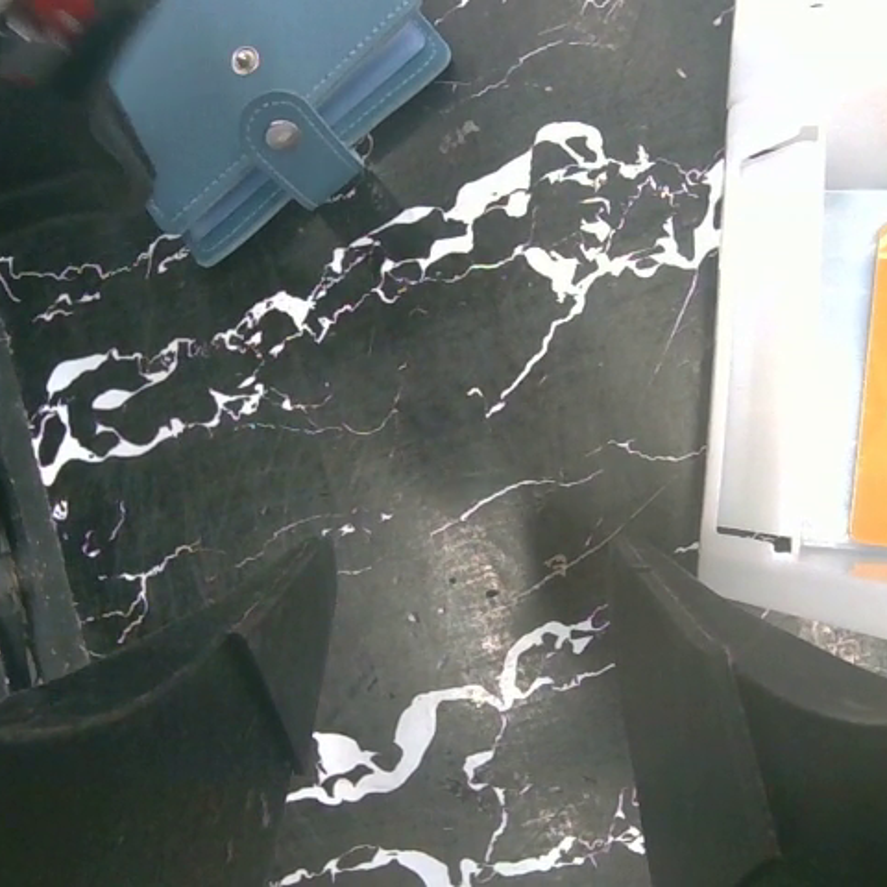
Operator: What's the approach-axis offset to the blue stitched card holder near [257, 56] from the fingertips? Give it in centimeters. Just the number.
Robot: 16.3
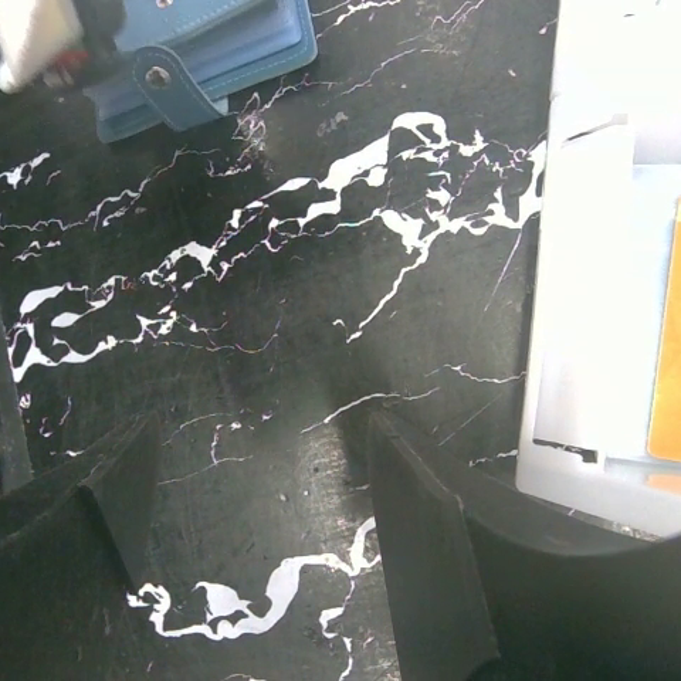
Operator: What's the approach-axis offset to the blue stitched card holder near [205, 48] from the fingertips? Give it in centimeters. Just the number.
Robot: 16.1
